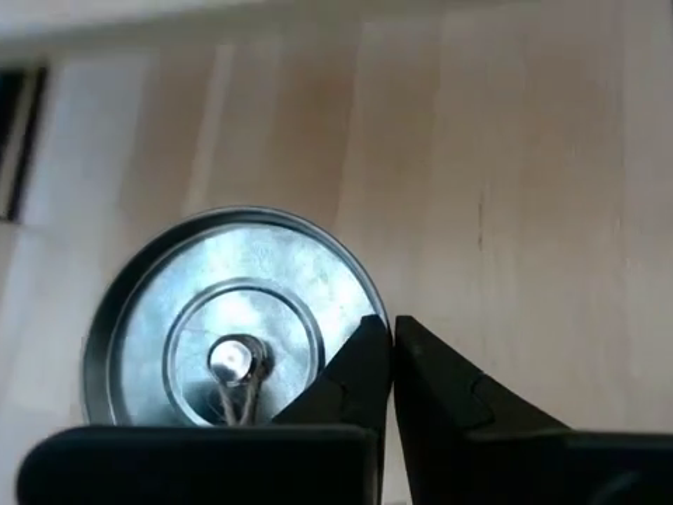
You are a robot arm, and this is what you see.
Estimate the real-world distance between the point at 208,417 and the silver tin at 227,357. 0.018m
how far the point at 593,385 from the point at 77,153 0.332m
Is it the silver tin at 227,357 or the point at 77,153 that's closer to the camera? The silver tin at 227,357
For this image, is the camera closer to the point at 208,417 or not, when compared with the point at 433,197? Yes
